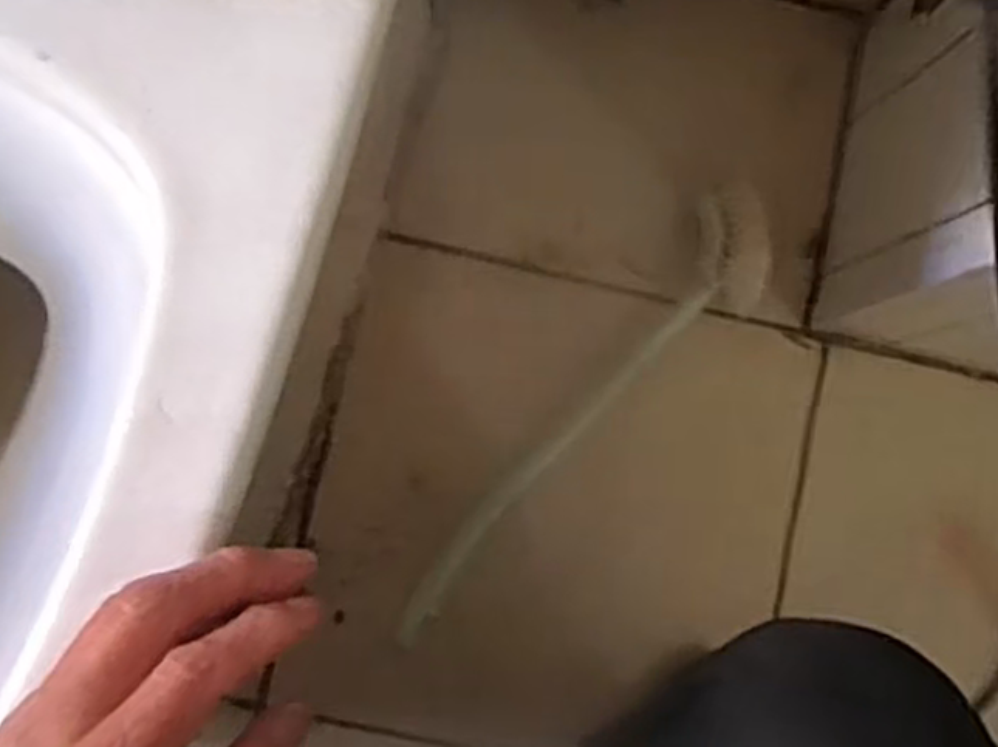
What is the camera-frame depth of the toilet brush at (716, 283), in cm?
75.1
